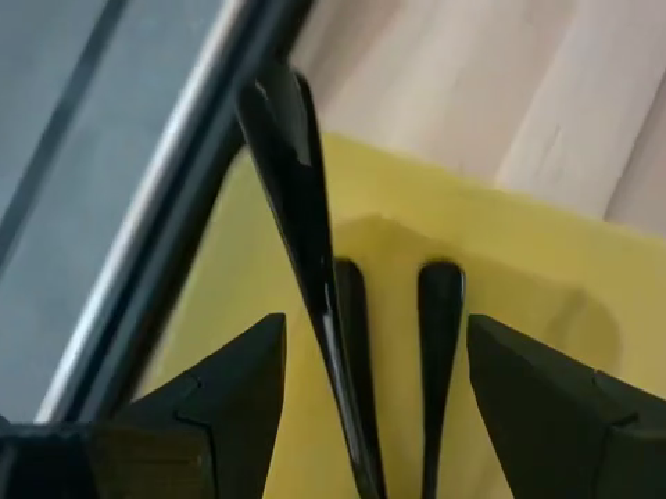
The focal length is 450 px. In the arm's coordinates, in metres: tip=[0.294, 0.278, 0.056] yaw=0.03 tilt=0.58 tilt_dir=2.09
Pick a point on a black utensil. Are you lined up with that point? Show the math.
Black utensil: at (441, 277)
Where the gripper would land: (412, 330)
Error right in the image: about 0.012 m
Error up in the image: about 0.018 m
Image right, in the arm's axes = (cos(yaw), sin(yaw)) = (cos(0.03), sin(0.03)) = (1.000, 0.030)
Image up, in the arm's axes = (-sin(yaw), cos(yaw)) = (-0.030, 1.000)
Move = error right * image right + error up * image up = 0.012 * (1.000, 0.030) + 0.018 * (-0.030, 1.000) = (0.011, 0.018) m
New position = tip + move = (0.294, 0.278) + (0.011, 0.018) = (0.305, 0.296) m
Length of the move = sqrt(0.011^2 + 0.018^2) = 0.021 m
Lined up (within 0.02 m)? 0.021 >= 0.02, so no
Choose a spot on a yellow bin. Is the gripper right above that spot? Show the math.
Yellow bin: at (655, 312)
Where the gripper would land: (412, 330)
Error right in the image: about 0.078 m
Error up in the image: about 0.005 m
Image right, in the arm's axes = (cos(yaw), sin(yaw)) = (cos(0.03), sin(0.03)) = (1.000, 0.030)
Image up, in the arm's axes = (-sin(yaw), cos(yaw)) = (-0.030, 1.000)
Move = error right * image right + error up * image up = 0.078 * (1.000, 0.030) + 0.005 * (-0.030, 1.000) = (0.078, 0.007) m
New position = tip + move = (0.294, 0.278) + (0.078, 0.007) = (0.372, 0.285) m
Length of the move = sqrt(0.078^2 + 0.007^2) = 0.078 m
Lined up (within 0.02 m)? 0.078 >= 0.02, so no
